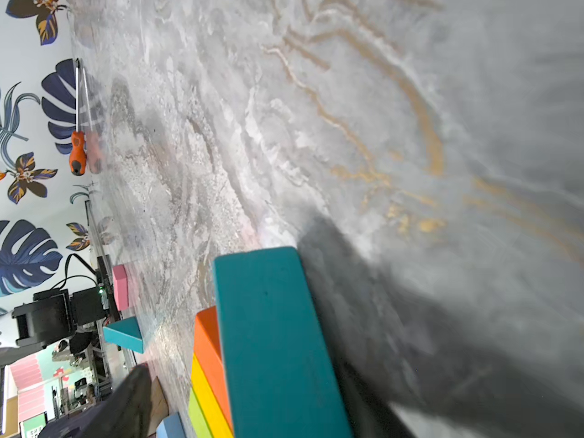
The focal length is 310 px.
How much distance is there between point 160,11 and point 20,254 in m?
0.842

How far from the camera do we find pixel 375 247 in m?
0.080

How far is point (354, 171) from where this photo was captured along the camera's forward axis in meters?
0.081

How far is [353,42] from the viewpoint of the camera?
0.247 ft

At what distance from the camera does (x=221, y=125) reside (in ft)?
0.417

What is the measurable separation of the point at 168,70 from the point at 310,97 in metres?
0.113

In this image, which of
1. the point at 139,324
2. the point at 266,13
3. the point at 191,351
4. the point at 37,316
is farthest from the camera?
the point at 37,316

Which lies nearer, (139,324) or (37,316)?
(139,324)

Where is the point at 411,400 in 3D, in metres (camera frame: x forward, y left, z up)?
(0.080, -0.027, -0.040)

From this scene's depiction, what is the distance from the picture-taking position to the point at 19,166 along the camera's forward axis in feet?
1.952

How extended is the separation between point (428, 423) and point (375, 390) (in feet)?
0.044

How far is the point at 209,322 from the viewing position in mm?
149

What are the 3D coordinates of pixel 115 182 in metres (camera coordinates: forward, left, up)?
(0.310, 0.195, 0.038)

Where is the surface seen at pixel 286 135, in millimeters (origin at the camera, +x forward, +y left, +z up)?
(97, 3, 25)

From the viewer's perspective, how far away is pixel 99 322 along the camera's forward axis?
0.565 m

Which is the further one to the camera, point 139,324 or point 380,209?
point 139,324

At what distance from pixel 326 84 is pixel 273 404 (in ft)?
0.253

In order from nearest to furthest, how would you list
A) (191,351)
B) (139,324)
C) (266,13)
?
(266,13), (191,351), (139,324)

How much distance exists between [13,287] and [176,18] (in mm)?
933

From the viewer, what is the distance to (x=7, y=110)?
53.5 cm

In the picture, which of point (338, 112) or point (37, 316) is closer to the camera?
point (338, 112)

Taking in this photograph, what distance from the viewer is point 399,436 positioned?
71mm

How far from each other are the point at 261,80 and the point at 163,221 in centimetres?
14.4
